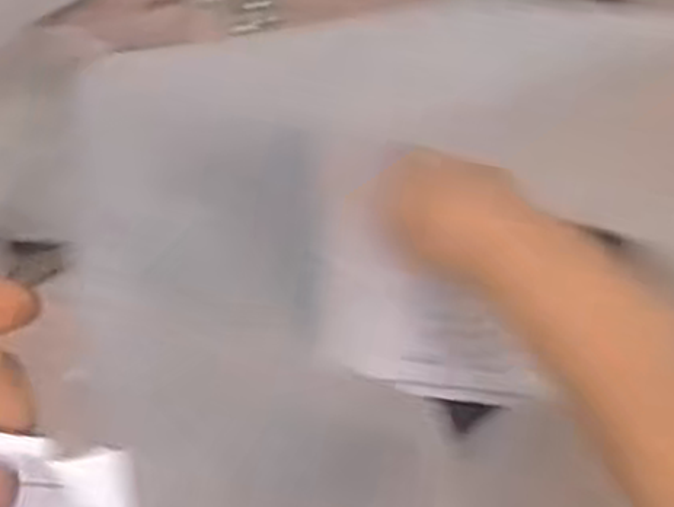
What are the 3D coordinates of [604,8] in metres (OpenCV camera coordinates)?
(0.204, -0.187, 0.848)

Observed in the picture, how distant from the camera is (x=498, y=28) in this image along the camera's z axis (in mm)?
872

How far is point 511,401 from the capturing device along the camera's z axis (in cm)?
54.6

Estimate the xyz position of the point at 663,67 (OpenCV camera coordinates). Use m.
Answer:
(0.252, -0.144, 0.863)

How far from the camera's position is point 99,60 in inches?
32.06

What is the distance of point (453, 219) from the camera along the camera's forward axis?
489 millimetres

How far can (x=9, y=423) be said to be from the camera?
277 mm

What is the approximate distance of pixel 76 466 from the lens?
25.3cm

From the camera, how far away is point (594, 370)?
1.369 feet

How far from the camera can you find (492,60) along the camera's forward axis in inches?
34.88

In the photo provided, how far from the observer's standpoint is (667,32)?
0.847 m
